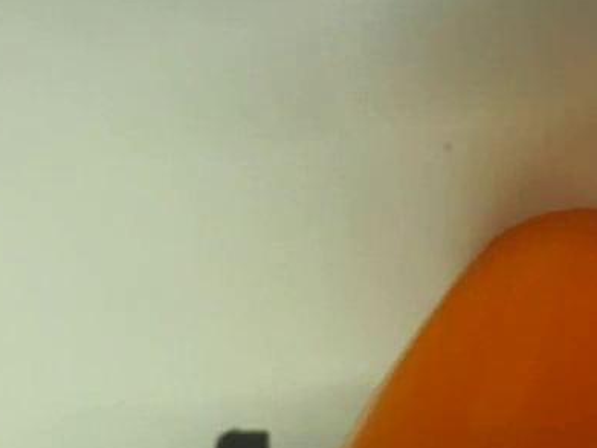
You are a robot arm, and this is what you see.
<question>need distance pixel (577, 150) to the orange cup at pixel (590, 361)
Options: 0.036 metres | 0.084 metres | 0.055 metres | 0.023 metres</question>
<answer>0.055 metres</answer>
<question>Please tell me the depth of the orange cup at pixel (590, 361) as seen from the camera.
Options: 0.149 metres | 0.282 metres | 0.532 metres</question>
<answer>0.149 metres</answer>
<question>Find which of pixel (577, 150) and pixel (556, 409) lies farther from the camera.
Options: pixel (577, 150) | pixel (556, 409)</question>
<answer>pixel (577, 150)</answer>
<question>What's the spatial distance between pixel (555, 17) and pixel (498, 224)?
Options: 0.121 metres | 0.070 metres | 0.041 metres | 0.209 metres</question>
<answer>0.041 metres</answer>
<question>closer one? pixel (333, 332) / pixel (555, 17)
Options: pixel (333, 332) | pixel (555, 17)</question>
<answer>pixel (555, 17)</answer>
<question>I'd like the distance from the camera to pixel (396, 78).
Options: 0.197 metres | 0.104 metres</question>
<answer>0.197 metres</answer>
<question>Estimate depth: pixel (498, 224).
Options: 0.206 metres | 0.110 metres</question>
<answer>0.206 metres</answer>
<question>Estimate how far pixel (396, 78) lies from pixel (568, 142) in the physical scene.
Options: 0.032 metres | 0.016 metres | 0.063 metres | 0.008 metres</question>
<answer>0.032 metres</answer>
